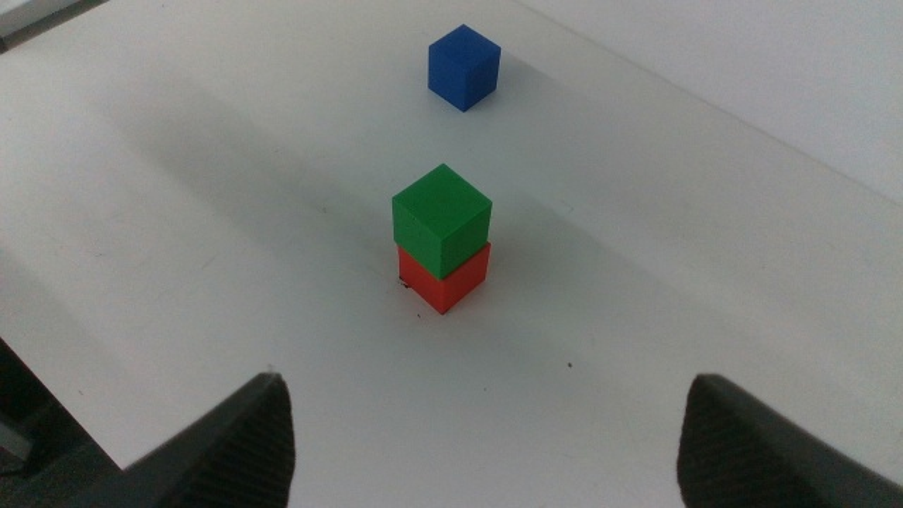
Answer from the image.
Where does the green cube at [440, 216] sit laterally compared with the fingertips?
left 15 millimeters
How deep is the green cube at [440, 216] relative to the fingertips, in the gripper's pointing direction?
A) 622 millimeters
B) 308 millimeters
B
Need the left-right offset of the red cube at [449, 291] wrt the fingertips.
left 10 millimeters
How far forward must the end effector still travel before its fingertips draw level with the red cube at [449, 291]?
A) 341 millimeters
B) 166 millimeters
C) 80 millimeters
A
